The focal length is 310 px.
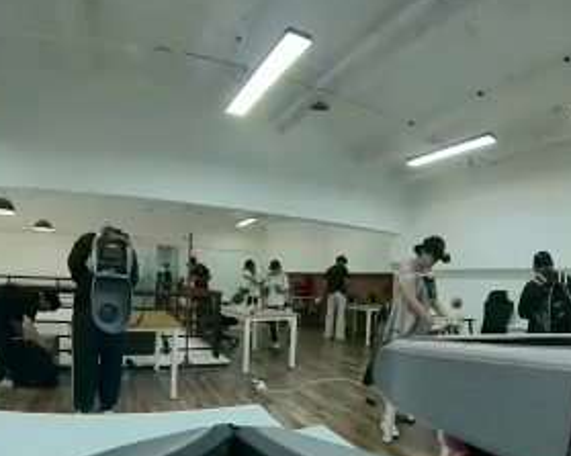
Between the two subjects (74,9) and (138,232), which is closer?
(74,9)

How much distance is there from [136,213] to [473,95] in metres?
4.925

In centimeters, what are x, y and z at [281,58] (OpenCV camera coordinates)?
(-0.3, -127.1, 222.3)

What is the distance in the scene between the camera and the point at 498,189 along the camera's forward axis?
15.364ft

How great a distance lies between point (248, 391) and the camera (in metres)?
2.940

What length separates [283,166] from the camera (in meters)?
4.698

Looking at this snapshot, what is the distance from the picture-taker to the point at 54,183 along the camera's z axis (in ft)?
9.922

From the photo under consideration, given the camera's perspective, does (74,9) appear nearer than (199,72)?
Yes

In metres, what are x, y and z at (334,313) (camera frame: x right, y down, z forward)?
(0.925, 1.553, 5.528)

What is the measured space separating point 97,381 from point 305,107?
3.915 meters

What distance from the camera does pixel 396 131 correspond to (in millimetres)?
4616

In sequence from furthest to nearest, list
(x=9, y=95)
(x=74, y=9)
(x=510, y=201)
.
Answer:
(x=510, y=201), (x=9, y=95), (x=74, y=9)

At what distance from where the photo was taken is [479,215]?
4.888m

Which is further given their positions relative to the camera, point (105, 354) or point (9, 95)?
point (9, 95)

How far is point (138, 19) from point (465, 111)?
3986 millimetres

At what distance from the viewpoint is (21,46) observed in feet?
8.009

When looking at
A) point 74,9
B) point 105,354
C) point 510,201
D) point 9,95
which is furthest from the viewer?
point 510,201

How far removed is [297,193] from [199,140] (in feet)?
5.491

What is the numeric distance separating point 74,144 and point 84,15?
147.6cm

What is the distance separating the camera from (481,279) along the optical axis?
4.728 meters

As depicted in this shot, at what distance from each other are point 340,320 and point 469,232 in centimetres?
268.2

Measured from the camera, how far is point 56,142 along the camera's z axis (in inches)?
119.79

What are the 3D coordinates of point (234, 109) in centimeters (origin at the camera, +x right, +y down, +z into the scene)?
(-47.6, -117.6, 296.3)
